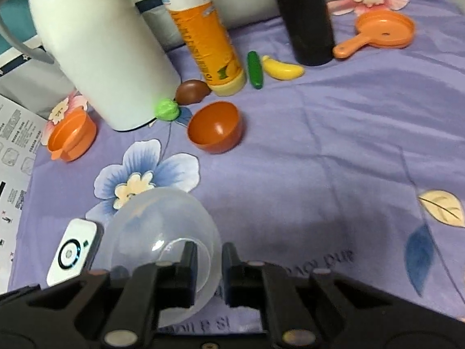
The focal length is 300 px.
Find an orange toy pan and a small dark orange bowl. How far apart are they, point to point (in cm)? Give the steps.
Orange toy pan: at (381, 32), depth ≈ 35.4 cm
Small dark orange bowl: at (216, 127), depth ≈ 36.4 cm
Gap in the image plane ≈ 28.6 cm
Depth gap = 36.4 - 35.4 = 1.0 cm
Straight-line distance = sqrt(gap in the image plane^2 + depth gap^2) = sqrt(28.6^2 + 1.0^2) = 28.6 cm
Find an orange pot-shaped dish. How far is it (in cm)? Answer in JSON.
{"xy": [73, 140], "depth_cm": 45.0}
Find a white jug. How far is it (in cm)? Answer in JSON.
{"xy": [100, 50], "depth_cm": 35.1}
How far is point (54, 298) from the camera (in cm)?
7.3
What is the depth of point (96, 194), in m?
0.411
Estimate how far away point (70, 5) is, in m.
0.302
